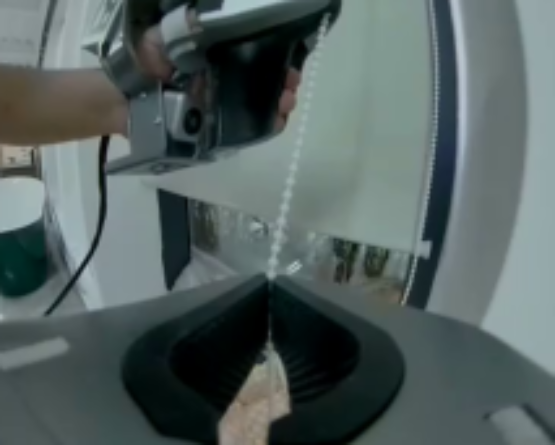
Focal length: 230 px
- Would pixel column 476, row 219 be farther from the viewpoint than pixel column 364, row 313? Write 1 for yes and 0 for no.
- 1
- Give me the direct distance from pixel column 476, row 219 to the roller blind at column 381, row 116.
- 6.9 in.
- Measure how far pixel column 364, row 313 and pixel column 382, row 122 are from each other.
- 10.3 in.
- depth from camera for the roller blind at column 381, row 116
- 10.1 in.
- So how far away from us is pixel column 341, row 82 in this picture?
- 10.5 in.
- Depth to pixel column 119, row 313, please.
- 2.7 in.
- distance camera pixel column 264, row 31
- 3.7 in.
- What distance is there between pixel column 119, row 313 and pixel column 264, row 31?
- 5.6 in.
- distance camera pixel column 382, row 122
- 10.2 in.
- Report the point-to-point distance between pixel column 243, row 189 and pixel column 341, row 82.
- 10.1 in.
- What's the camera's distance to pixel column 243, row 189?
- 16.9 in.
